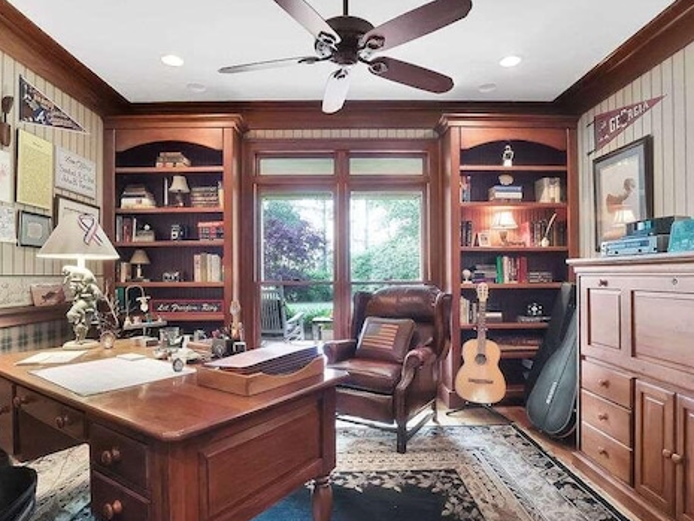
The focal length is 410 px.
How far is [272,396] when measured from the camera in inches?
45.1

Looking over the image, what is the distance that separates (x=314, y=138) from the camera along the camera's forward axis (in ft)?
12.6

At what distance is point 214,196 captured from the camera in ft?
12.2

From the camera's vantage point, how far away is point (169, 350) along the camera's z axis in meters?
1.76

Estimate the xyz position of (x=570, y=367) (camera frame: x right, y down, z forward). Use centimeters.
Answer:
(151, 73, 269)

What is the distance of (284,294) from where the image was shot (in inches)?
153

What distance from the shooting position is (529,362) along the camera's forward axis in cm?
340

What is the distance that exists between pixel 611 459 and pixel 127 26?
142 inches

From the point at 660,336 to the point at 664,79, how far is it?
74.9 inches

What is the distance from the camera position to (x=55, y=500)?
1932 mm

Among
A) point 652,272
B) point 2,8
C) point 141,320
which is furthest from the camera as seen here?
point 141,320

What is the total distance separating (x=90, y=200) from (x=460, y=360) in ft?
11.0

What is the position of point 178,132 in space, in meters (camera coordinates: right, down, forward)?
(-1.46, -1.10, 3.59)

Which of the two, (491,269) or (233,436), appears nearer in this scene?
(233,436)

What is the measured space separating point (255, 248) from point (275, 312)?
64 centimetres

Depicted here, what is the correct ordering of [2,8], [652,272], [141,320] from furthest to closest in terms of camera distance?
[141,320], [2,8], [652,272]

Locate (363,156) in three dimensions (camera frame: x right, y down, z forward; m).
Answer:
(0.16, -0.98, 3.89)

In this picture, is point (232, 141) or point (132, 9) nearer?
point (132, 9)

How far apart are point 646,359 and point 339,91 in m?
2.08

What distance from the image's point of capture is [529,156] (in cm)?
387

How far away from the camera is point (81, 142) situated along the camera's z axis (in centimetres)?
330

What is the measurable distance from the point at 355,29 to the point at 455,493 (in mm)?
2272

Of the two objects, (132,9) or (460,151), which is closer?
(132,9)
